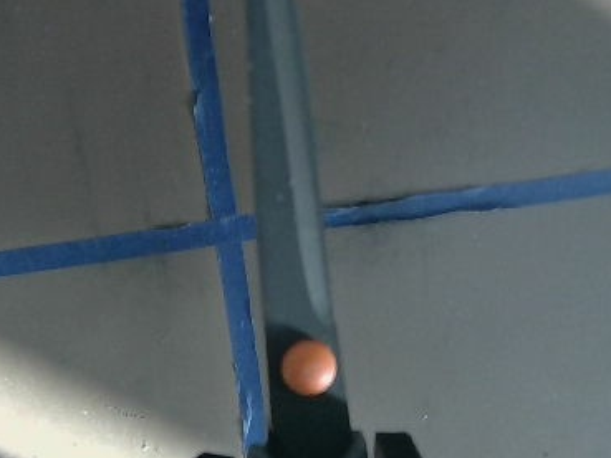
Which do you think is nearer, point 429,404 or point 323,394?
point 323,394

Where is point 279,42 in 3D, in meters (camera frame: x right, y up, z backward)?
(-0.006, 0.039, -0.164)

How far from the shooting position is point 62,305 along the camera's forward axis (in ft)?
0.957

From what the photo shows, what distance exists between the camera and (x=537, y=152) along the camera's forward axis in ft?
1.027

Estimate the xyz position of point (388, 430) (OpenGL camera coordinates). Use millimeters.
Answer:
(35, -86, -327)

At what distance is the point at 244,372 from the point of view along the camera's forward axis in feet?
1.020

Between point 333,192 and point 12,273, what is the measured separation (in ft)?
0.415

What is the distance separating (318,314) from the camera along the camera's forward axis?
0.475ft

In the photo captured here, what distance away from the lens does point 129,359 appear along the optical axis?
30.1 centimetres

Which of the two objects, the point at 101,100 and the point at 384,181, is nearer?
the point at 101,100

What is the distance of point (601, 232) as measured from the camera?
0.325 metres

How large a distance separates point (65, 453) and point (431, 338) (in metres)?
0.158

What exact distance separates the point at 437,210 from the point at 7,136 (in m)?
0.165

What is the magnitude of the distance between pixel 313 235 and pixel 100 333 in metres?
0.175

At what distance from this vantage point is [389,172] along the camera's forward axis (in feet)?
0.998

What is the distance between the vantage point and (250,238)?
0.300m

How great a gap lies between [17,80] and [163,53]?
0.053 m

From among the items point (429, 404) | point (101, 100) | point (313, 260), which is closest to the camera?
point (313, 260)

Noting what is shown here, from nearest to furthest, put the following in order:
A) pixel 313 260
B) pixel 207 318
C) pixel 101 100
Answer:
pixel 313 260 < pixel 101 100 < pixel 207 318

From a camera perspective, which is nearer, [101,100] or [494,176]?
[101,100]

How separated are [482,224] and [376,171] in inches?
1.93

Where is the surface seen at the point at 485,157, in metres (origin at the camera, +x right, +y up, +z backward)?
(0.070, 0.027, -0.310)

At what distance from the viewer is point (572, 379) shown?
13.26 inches
